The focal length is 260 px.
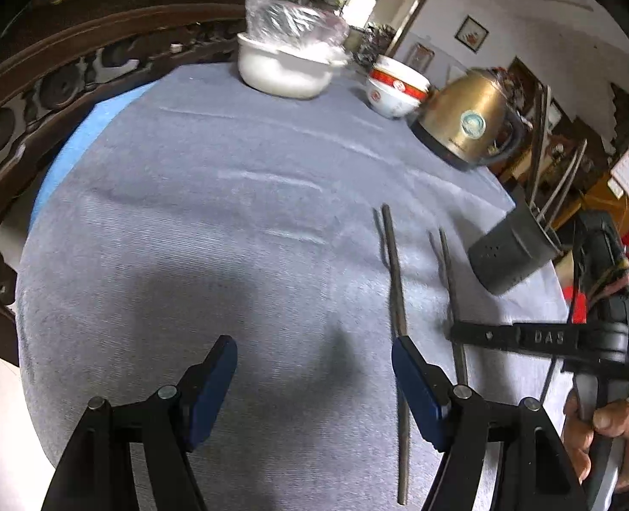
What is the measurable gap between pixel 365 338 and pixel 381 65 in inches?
18.50

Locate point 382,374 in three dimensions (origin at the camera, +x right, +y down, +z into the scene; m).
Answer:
(0.044, 0.076, 0.153)

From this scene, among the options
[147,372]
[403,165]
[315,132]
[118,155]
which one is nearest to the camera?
[147,372]

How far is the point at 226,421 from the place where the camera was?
0.108 meters

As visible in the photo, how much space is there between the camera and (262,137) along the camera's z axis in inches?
10.11

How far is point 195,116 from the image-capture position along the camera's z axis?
244 mm

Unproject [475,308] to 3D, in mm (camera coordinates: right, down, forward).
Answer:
(160, 50, 223)

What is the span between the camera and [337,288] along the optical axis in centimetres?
17.8

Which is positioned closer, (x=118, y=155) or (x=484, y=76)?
(x=118, y=155)

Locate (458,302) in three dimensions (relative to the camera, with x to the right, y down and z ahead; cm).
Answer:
(13.5, 4.2, 21.8)

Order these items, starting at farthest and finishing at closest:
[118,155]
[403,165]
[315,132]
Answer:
[403,165]
[315,132]
[118,155]

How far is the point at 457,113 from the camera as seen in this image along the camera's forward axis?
0.370 m

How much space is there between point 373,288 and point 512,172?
3328 mm

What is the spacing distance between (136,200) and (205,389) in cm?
15.5

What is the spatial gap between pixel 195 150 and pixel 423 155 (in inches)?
14.03

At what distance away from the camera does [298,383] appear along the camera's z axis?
133 mm

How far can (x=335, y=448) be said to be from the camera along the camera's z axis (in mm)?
116

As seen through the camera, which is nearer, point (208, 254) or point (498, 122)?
point (208, 254)

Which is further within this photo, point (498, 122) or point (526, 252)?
point (498, 122)

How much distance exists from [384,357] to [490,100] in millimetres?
476

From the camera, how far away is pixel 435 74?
3.200m

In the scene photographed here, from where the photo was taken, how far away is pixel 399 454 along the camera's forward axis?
0.123 m

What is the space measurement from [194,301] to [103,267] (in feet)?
0.218
